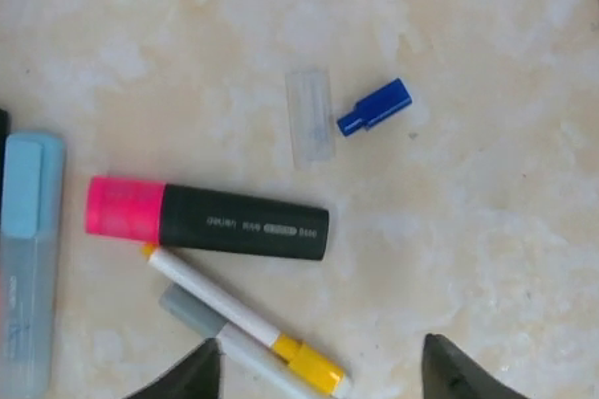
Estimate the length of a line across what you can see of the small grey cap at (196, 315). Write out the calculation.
True size ≈ 3.0 cm
Endpoints: (166, 292), (219, 332)
Apparent size = √((219 - 166)² + (332 - 292)²) = 66 px
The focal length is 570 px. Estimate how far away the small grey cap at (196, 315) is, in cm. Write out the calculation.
Depth = focal length × true size / apparent size = 570 × 3.0 / 66 = 25.9 cm
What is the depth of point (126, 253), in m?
0.26
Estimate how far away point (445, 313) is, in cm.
27.4
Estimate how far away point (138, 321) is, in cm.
26.6
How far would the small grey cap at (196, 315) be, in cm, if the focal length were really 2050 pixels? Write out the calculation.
Depth = focal length × true size / apparent size = 2050 × 3.0 / 66 = 93.2 cm
